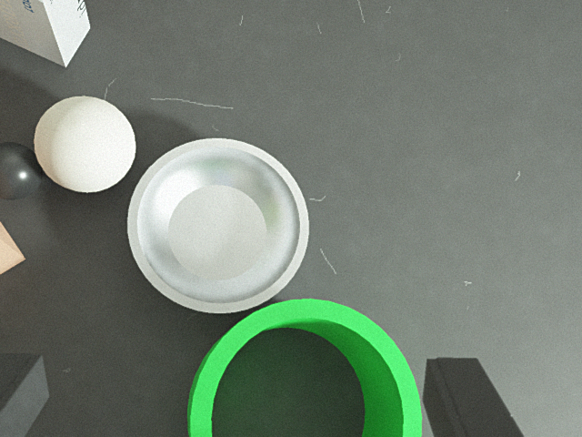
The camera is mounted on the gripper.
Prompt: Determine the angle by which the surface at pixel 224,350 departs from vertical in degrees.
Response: 90 deg

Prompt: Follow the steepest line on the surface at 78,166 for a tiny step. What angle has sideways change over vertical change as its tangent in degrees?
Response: 41 deg

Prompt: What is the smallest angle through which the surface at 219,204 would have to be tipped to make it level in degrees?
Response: 0 deg

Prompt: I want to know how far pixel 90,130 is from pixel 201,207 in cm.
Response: 6 cm

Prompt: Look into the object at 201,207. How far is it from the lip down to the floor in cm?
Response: 2 cm

